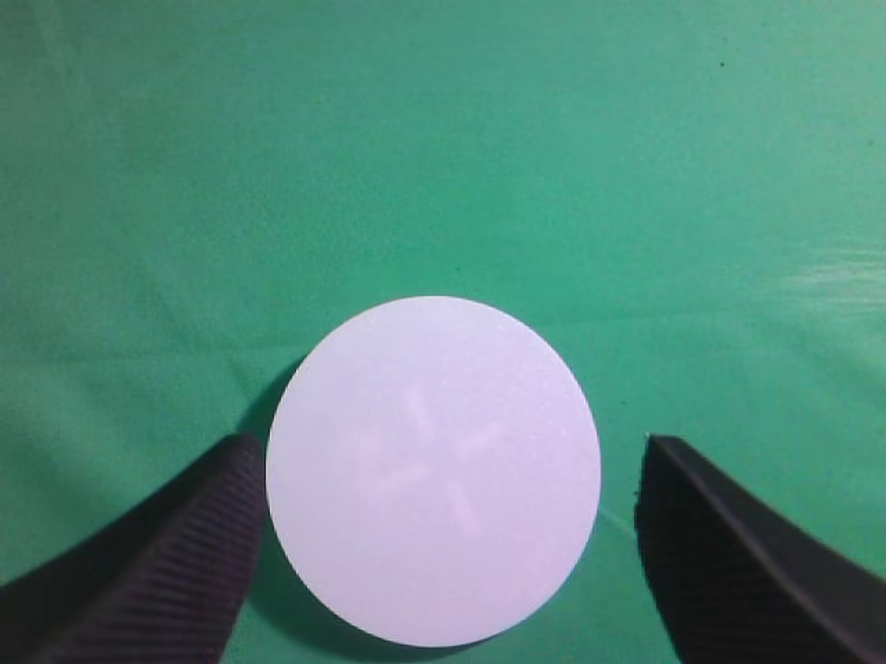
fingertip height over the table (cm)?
The tips are 13 centimetres up.
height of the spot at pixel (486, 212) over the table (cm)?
It's 0 centimetres up.
